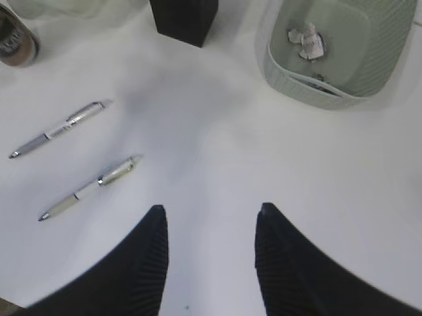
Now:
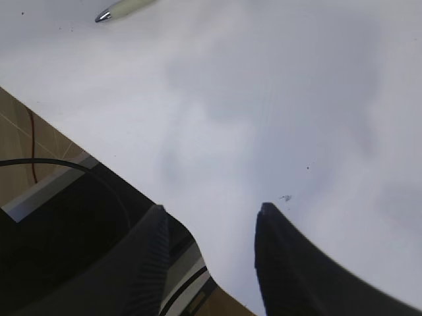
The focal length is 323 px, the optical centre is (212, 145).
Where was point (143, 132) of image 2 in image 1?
hidden
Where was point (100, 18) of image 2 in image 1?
[42, 217]
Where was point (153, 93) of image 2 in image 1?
[85, 260]
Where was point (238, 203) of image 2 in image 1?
out of view
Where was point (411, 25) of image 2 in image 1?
[230, 187]
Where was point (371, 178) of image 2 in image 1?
[233, 280]
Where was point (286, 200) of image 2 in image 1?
[187, 309]
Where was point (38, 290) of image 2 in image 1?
out of view
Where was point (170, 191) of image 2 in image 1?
out of view
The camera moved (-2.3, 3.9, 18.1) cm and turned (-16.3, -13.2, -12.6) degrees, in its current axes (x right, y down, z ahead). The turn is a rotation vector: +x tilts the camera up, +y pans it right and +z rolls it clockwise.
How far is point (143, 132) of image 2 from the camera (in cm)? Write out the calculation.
In image 1: hidden, so can't triangulate
Estimated depth ≈ 28.4 cm
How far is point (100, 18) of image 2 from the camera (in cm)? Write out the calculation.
In image 1: (42, 217)
Lens distortion: small
With the camera's turn undone = (42, 217) rotated by (16.3, 13.2, 12.6) degrees = (128, 95)
Disparity in y = 95 - 18 = 77 px
Pixels from centre = 95 - 145 = -50 px
Depth = (focal length * move down - pixels from centre * move ahead) / disparity = (323 * 3.9 - (-50) * 18.1) / 77 = (1259.7 - (-905)) / 77 = 2164.7 / 77 = 28.1 cm
